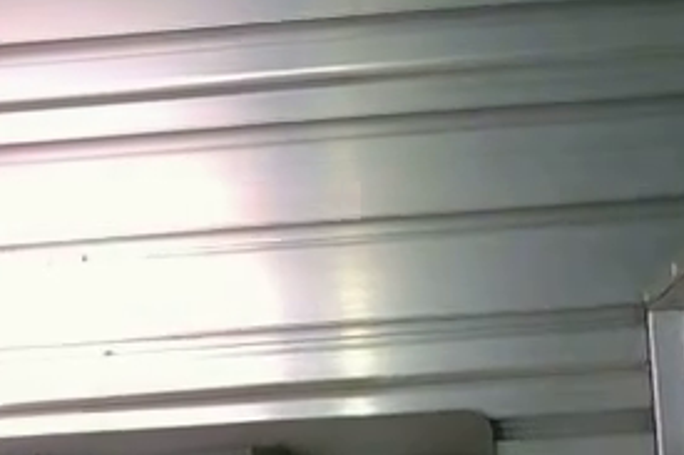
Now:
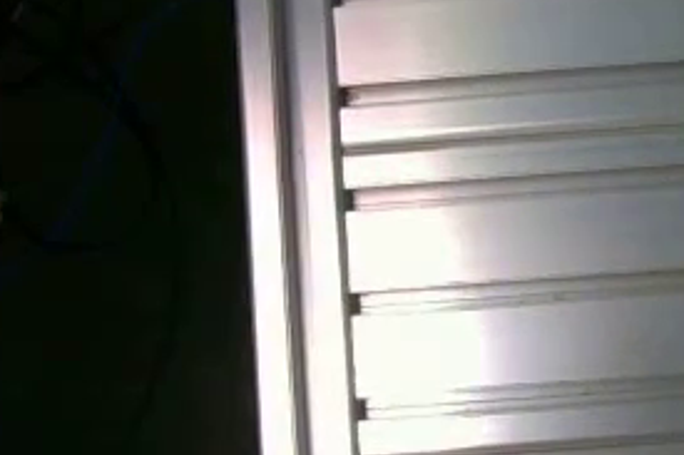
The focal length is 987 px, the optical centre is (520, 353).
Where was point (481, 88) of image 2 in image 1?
[14, 56]
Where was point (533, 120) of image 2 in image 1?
[61, 87]
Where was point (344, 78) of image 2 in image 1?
out of view
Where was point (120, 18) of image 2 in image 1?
out of view
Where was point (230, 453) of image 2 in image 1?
hidden
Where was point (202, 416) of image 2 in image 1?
hidden
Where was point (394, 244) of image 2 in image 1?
out of view
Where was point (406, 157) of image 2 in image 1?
out of view
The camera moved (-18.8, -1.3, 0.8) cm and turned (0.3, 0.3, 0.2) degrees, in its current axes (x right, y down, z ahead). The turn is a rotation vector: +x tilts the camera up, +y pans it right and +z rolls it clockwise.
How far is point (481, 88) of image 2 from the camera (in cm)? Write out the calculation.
Match in image 1: (14, 56)
Lens distortion: small
Corrected for the turn = (14, 56) rotated by (-0.3, -0.3, -0.2) degrees = (7, 63)
Parallax in x = 7 - 481 = -474 px
Pixels from centre = 7 - 520 = -513 px
Depth = (focal length × move right - pixels from centre × move ahead) / parallax = (987 × (-18.8) - (-513) × 0.8) / (-474) = (-18555.6 - (-410.4)) / (-474) = -18145.2 / (-474) = 38.3 cm
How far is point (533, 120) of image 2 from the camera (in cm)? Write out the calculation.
Match in image 1: (61, 87)
Lens distortion: small
Corrected for the turn = (61, 87) rotated by (-0.3, -0.3, -0.2) degrees = (54, 94)
Parallax in x = 54 - 533 = -479 px
Pixels from centre = 54 - 520 = -466 px
Depth = (focal length × move right - pixels from centre × move ahead) / parallax = (987 × (-18.8) - (-466) × 0.8) / (-479) = (-18555.6 - (-372.8)) / (-479) = -18182.8 / (-479) = 38.0 cm
